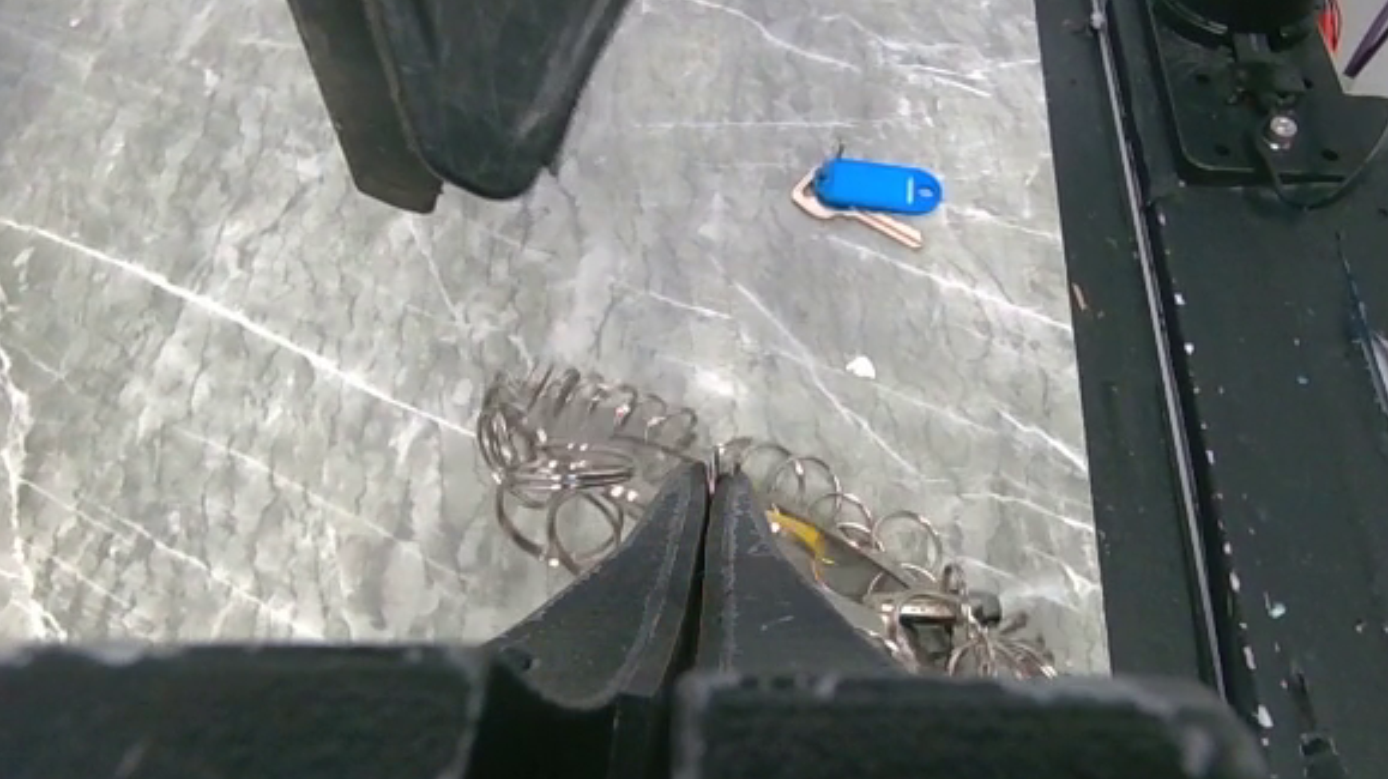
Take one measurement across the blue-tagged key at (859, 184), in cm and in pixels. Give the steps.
Actual size ≈ 4.7 cm
Edges: (815, 180), (939, 192)
Size in the image = √((939 - 815)² + (192 - 180)²) = 125 px
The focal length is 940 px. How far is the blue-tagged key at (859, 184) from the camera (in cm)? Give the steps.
Depth = focal length × actual size / size in the image = 940 × 4.7 / 125 = 35.3 cm
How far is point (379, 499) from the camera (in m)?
0.29
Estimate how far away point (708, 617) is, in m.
0.09
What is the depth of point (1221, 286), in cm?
32.9
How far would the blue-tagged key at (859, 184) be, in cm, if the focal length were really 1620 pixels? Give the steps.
Depth = focal length × actual size / size in the image = 1620 × 4.7 / 125 = 60.9 cm
